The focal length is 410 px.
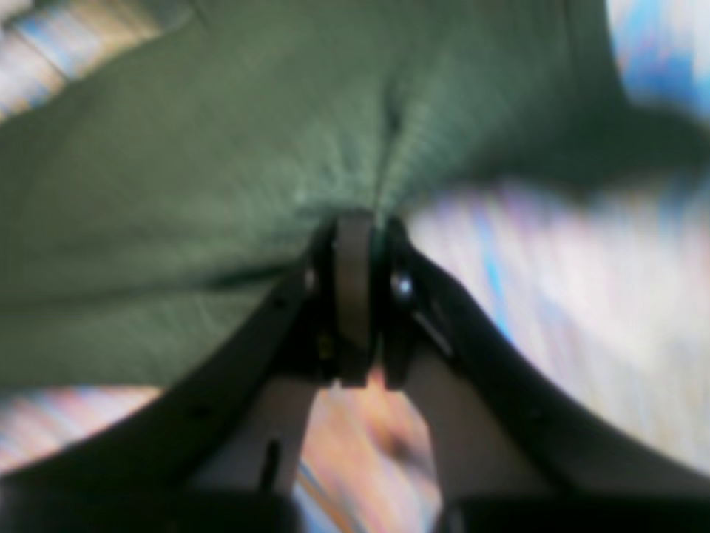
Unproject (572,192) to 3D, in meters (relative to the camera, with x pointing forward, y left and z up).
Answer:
(0.181, -0.099, 0.034)

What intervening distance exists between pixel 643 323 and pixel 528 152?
0.090 meters

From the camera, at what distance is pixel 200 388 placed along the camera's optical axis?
6.4 cm

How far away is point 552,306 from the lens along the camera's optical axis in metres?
0.174

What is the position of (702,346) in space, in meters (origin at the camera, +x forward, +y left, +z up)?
(0.149, -0.132, -0.031)

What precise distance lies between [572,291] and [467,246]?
0.162 ft

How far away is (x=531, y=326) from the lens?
175 millimetres

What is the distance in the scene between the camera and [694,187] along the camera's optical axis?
0.531 feet

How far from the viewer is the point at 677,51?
0.578 feet

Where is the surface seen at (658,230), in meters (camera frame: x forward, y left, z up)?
(0.164, -0.126, 0.015)

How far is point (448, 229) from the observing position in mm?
188

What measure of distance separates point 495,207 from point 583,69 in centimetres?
7.9

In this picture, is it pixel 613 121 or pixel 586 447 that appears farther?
pixel 613 121

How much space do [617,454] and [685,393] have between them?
137 millimetres

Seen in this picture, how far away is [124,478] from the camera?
4.7 cm

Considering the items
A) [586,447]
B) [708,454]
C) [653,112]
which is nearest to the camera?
[586,447]

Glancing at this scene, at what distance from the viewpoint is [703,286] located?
15.3 centimetres

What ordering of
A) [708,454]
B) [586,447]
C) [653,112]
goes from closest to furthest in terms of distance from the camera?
[586,447] → [708,454] → [653,112]

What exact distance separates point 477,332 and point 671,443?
13.1 cm

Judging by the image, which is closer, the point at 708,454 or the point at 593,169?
the point at 708,454

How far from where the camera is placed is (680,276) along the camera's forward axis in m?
0.157

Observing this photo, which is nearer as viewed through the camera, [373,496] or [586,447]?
[586,447]

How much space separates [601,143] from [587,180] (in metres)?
0.019
